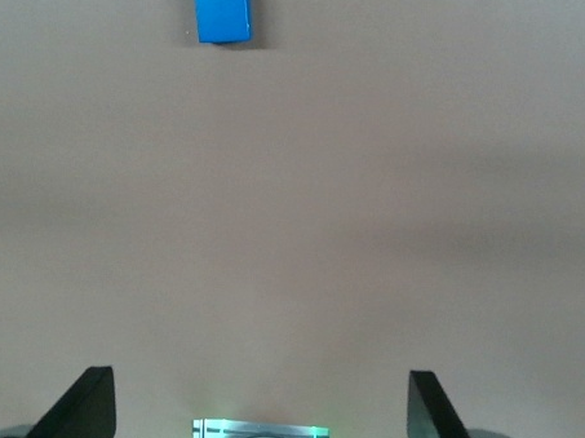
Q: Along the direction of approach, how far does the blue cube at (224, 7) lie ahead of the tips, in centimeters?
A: ~33.8 centimeters
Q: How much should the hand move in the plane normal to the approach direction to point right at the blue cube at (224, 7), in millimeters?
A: left: 59 millimeters, up: 206 millimeters
